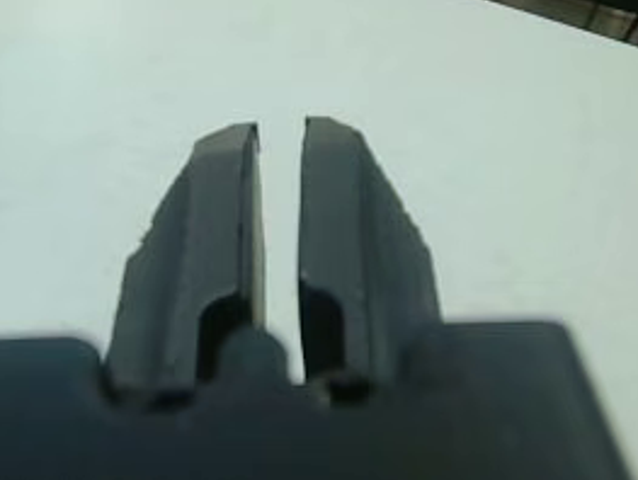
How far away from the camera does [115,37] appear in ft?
1.288

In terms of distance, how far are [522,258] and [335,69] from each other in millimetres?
175

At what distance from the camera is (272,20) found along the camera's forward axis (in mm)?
470

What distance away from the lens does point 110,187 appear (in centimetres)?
27.9

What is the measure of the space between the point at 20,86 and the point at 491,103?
0.271 metres

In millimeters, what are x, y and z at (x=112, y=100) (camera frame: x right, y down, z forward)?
(-99, -67, 336)

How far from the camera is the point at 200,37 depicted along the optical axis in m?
0.421

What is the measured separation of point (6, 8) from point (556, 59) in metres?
0.383

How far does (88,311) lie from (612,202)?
0.877ft

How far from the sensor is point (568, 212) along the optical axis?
0.353m

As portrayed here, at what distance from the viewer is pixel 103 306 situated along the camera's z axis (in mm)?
228

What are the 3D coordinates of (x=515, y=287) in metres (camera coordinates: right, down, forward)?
(0.078, 0.018, 0.294)

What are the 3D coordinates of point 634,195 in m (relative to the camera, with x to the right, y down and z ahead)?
(0.165, -0.024, 0.386)

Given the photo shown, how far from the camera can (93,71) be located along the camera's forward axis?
0.353 metres

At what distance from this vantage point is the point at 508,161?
0.381 meters

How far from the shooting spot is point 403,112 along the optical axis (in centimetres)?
40.1
